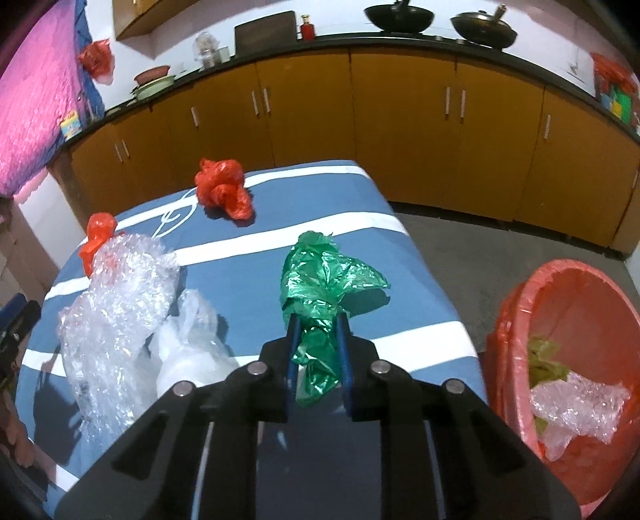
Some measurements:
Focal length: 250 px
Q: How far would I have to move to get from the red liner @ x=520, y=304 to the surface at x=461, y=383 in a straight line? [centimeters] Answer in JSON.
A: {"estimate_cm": 14.3}
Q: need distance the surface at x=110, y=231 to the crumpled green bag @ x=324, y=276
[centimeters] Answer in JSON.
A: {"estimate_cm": 27.2}
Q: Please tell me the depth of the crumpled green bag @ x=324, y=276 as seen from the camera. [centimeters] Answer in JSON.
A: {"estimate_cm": 14.3}
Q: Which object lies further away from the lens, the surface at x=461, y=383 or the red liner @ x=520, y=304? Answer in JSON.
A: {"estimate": "red liner @ x=520, y=304"}
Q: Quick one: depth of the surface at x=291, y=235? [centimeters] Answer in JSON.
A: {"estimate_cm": 23.6}
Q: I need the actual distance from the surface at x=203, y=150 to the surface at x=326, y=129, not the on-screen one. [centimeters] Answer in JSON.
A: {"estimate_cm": 69.0}
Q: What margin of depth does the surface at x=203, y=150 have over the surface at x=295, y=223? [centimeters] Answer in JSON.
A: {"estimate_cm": 87.0}
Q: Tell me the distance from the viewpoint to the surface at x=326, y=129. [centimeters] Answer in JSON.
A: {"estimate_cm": 89.4}
